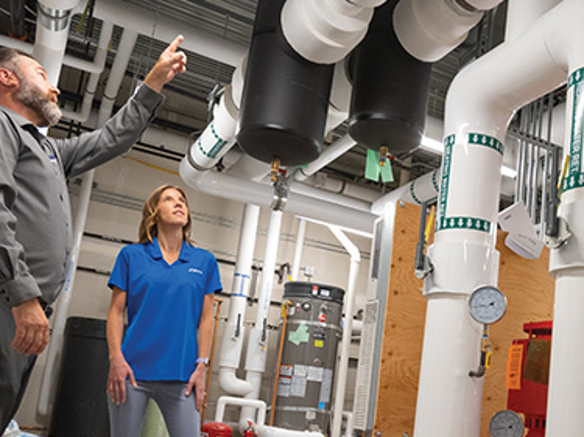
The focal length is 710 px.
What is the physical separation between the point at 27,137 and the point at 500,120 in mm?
1935

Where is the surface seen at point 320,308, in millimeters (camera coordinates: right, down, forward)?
(316, 950, 7468)

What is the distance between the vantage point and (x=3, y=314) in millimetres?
1887

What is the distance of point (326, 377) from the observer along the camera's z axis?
741 centimetres

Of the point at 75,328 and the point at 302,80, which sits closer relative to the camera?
the point at 302,80

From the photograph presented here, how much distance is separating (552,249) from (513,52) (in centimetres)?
95

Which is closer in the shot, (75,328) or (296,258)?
(75,328)

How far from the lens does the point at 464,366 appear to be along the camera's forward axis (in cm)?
289

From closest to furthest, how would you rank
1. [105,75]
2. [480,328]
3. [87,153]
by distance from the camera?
1. [87,153]
2. [480,328]
3. [105,75]

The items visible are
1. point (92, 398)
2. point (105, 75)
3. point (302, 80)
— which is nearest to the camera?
point (302, 80)

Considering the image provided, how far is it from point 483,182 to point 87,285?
6061 mm

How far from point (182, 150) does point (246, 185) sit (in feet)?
3.95

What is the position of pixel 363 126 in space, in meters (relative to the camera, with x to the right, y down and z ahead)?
(0.39, -0.49, 3.78)

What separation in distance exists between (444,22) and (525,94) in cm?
79

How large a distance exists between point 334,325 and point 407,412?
11.2ft

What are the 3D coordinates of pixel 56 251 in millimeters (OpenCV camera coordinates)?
(-607, 91, 2060)

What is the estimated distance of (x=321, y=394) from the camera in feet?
24.2

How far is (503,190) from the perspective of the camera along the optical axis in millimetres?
7081

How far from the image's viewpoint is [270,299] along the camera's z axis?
850 cm

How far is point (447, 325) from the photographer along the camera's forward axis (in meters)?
2.94

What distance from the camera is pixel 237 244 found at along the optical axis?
8.89m

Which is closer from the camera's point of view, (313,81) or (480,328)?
(480,328)

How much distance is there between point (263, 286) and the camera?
7.97m
